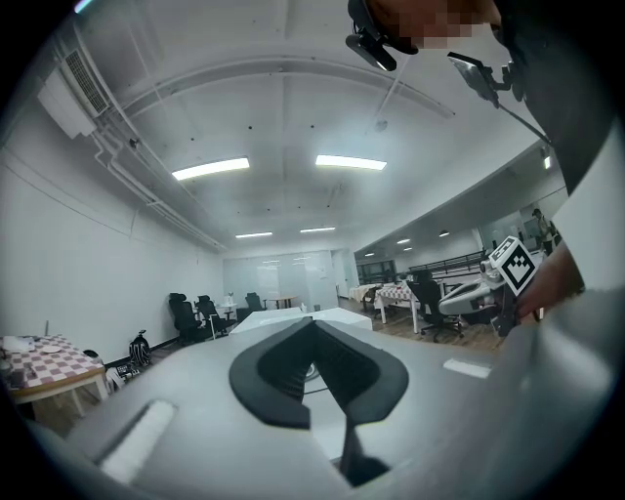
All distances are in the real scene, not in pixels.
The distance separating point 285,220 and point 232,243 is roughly 8.3ft.
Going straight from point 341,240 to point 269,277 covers 11.8ft.
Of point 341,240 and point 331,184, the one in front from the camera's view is point 331,184.
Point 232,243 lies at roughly 19.6ft from the camera.
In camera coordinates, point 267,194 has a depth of 14.1ft.
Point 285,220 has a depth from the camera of 20.7ft.
